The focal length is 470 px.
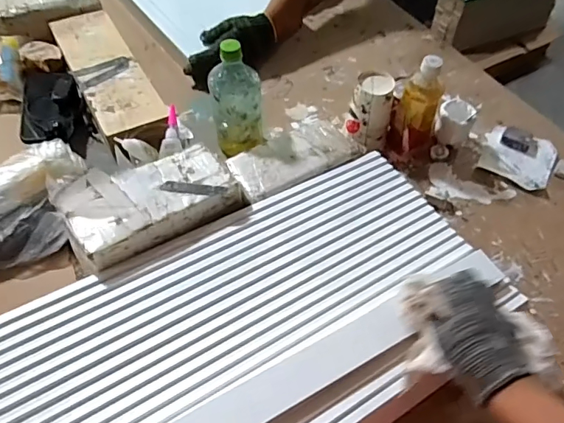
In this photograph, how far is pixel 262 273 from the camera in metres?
0.665

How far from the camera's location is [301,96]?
3.087 feet

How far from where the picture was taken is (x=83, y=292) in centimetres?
60.0

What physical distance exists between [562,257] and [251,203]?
1.642 feet

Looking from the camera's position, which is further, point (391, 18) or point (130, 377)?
point (391, 18)

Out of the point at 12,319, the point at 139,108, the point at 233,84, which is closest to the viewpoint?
the point at 12,319

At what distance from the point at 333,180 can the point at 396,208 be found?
107 mm

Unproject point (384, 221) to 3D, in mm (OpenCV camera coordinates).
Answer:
(158, 15, 712)

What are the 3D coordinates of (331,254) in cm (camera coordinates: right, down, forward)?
(7.3, 6.4, 68.5)

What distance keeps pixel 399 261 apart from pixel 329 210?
0.432 ft

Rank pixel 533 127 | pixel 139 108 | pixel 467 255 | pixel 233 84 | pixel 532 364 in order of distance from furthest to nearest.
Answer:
pixel 533 127, pixel 139 108, pixel 233 84, pixel 467 255, pixel 532 364

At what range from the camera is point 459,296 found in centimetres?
51.9

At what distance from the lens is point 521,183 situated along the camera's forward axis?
31.51 inches

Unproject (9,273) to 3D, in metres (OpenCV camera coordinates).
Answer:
(-0.373, 0.085, 0.660)

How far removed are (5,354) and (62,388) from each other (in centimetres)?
7.5

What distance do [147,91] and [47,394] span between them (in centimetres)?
49.8

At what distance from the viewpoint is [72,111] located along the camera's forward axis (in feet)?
2.735

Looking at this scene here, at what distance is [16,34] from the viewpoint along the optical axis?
36.49 inches

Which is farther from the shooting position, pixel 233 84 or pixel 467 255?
pixel 233 84

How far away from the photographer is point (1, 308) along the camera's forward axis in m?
0.655

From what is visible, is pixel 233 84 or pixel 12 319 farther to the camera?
pixel 233 84

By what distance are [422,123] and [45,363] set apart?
2.108 feet

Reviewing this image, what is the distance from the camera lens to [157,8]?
41.76 inches
